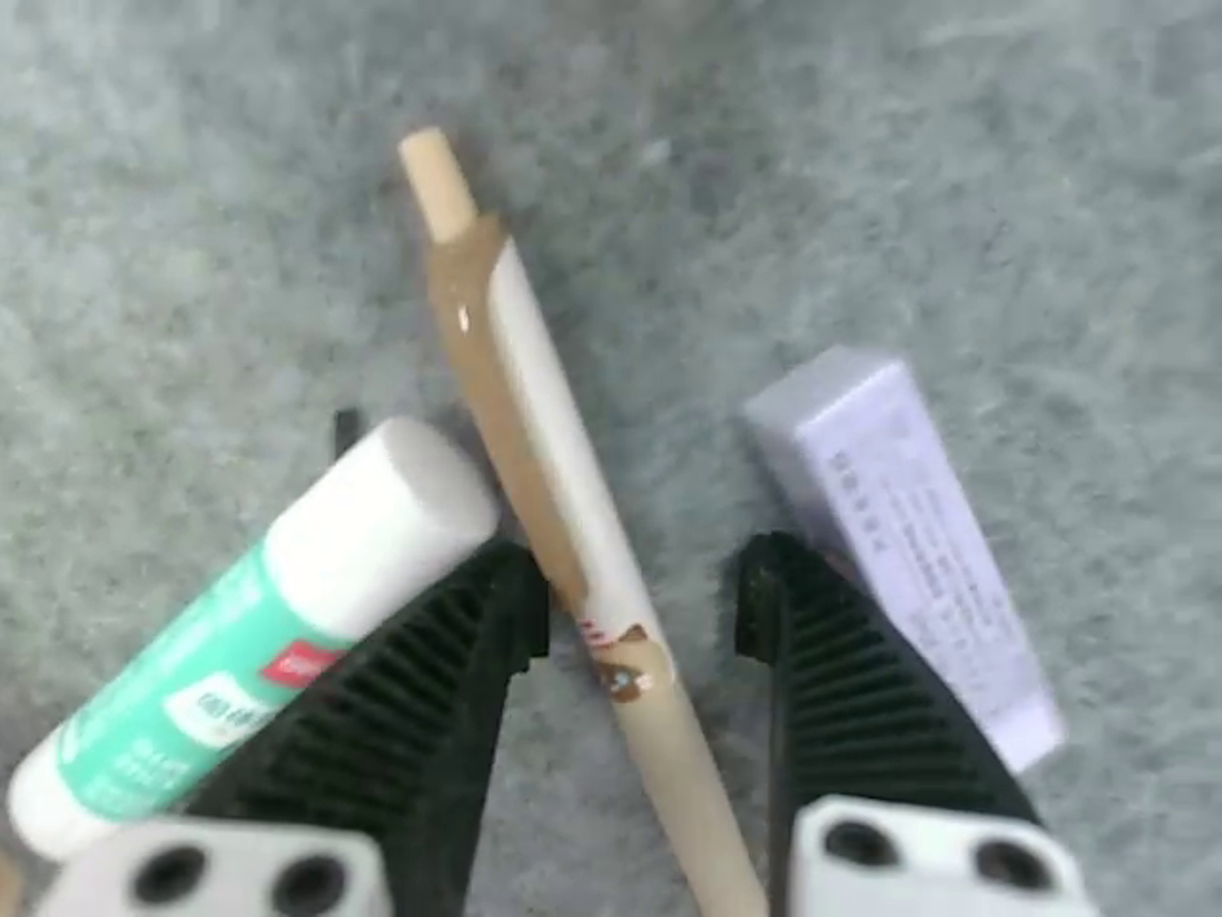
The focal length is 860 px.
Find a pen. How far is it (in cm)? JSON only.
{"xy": [556, 480], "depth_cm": 12.4}
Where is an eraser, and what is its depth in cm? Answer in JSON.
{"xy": [907, 545], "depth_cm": 12.3}
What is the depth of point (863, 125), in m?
0.124
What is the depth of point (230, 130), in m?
0.126
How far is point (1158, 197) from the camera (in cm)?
12.6
